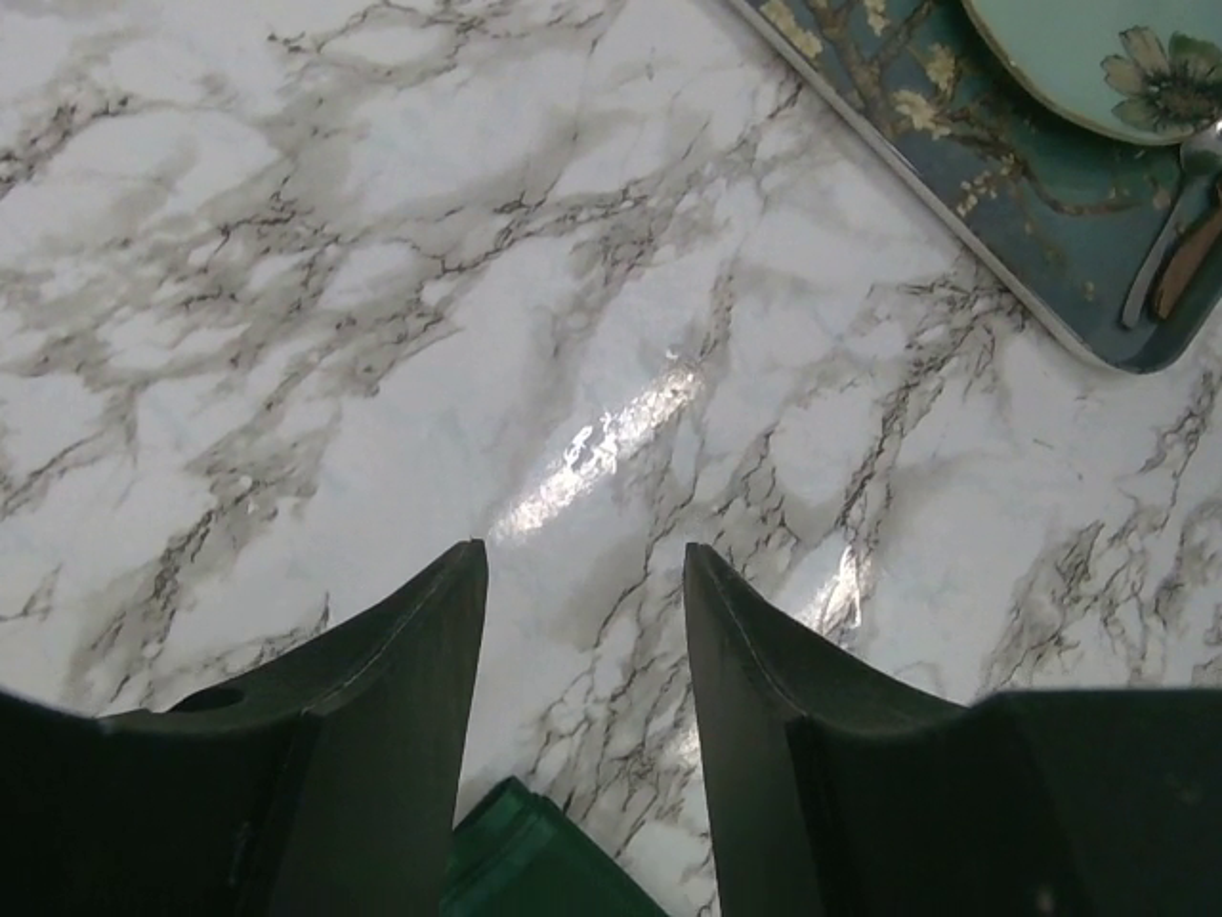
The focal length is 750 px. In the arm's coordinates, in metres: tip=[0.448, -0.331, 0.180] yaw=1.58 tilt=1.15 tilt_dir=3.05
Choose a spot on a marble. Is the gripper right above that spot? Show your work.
Marble: pixel (375, 285)
Going straight down, the gripper lands at: (509, 615)
Error right in the picture ≈ -0.061 m
Error up in the picture ≈ 0.132 m
Picture right, in the arm's axes = (cos(yaw), sin(yaw)) = (cos(1.58), sin(1.58)) = (-0.009, 1.000)
Picture up, in the arm's axes = (-sin(yaw), cos(yaw)) = (-1.000, -0.009)
Move = error right * picture right + error up * picture up = -0.061 * (-0.009, 1.000) + 0.132 * (-1.000, -0.009) = (-0.131, -0.062) m
New position = tip + move = (0.448, -0.331) + (-0.131, -0.062) = (0.317, -0.393) m
Length of the move = sqrt((-0.131)^2 + (-0.062)^2) = 0.145 m
Lined up (within 0.02 m)? 0.145 >= 0.02, so no
